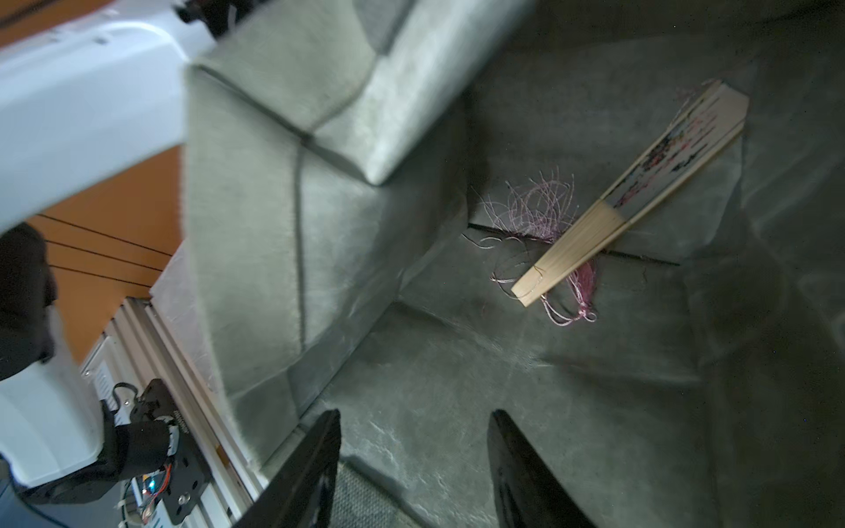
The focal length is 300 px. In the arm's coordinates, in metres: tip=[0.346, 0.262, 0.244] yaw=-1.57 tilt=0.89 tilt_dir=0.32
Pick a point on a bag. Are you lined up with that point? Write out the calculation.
Bag: at (457, 403)
Spot straight below the gripper: (483, 405)
Gap right in the picture ≈ -0.017 m
Gap up in the picture ≈ 0.001 m
Picture right, in the arm's axes = (cos(yaw), sin(yaw)) = (cos(-1.57), sin(-1.57)) = (0.001, -1.000)
Picture up, in the arm's axes = (-sin(yaw), cos(yaw)) = (1.000, 0.001)
Move = gap right · picture right + gap up · picture up = -0.017 · (0.001, -1.000) + 0.001 · (1.000, 0.001) = (0.001, 0.017) m
New position = tip + move = (0.346, 0.262) + (0.001, 0.017) = (0.347, 0.279) m
Length of the move = √(0.001² + 0.017²) = 0.017 m
Lined up (within 0.02 m)? 0.017 < 0.02, so yes
